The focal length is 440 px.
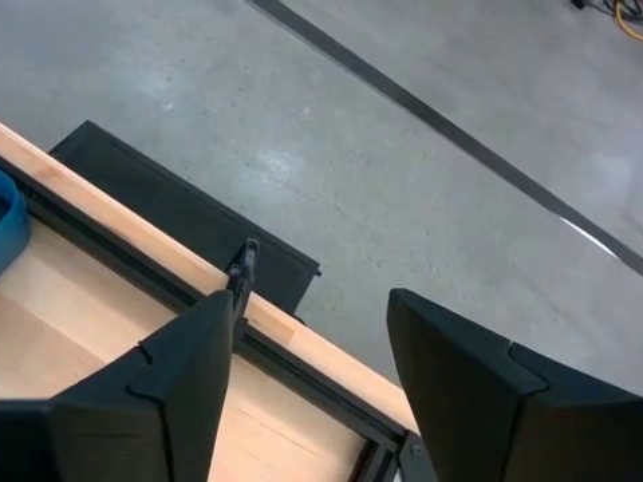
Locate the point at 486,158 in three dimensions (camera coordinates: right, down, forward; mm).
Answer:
(573, -289, 1585)

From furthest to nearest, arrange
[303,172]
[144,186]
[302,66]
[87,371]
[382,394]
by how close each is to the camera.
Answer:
1. [302,66]
2. [303,172]
3. [144,186]
4. [382,394]
5. [87,371]

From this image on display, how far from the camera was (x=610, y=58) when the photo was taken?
197.6 cm

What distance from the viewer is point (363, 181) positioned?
138.9 cm

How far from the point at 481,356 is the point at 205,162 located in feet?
4.062

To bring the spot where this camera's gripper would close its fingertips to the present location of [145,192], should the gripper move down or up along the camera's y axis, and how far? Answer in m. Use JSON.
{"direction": "up", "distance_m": 0.093}

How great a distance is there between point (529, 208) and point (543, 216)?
5.6cm

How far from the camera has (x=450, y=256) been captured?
55.65 inches

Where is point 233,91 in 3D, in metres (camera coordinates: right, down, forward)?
(-0.273, -0.462, 1.327)

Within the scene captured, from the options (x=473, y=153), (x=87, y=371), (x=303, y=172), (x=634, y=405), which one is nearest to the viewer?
(x=634, y=405)

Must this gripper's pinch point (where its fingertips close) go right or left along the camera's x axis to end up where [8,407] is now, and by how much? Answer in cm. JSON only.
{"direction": "left", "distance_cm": 2.5}

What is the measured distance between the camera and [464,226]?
1465mm

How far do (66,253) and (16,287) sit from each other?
3.7 cm

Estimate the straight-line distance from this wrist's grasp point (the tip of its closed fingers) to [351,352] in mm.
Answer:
1149

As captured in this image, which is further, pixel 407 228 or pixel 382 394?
pixel 407 228

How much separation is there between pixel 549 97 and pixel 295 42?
1.035 metres

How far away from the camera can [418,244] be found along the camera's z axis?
1.386 meters

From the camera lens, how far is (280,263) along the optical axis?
27.93 inches

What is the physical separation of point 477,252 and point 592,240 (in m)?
0.492

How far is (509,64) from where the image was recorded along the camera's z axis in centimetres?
176.9

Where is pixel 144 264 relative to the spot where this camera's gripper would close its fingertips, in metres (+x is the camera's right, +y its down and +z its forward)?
(-0.121, -0.002, 0.178)

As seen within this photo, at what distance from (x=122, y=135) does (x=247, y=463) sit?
1.110 m

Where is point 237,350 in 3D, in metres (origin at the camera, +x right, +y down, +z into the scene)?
(-0.058, 0.075, 0.298)

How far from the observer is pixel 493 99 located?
66.20 inches

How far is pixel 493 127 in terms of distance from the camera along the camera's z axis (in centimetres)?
163.9

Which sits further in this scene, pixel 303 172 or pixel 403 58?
pixel 403 58
